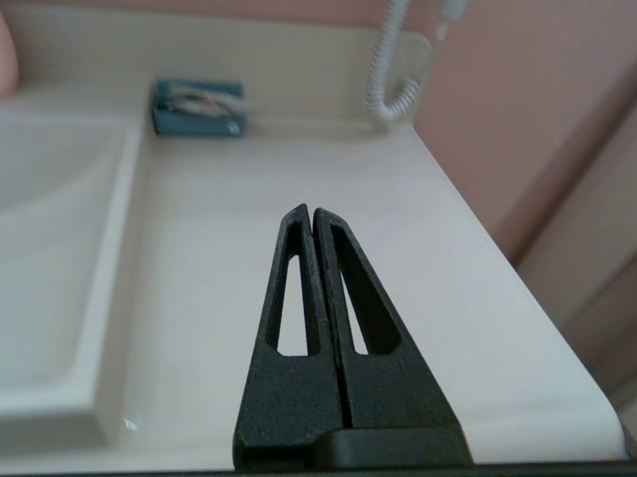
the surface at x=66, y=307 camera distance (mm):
359
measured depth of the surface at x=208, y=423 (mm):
290
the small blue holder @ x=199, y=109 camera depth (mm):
515
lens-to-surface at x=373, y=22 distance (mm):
559
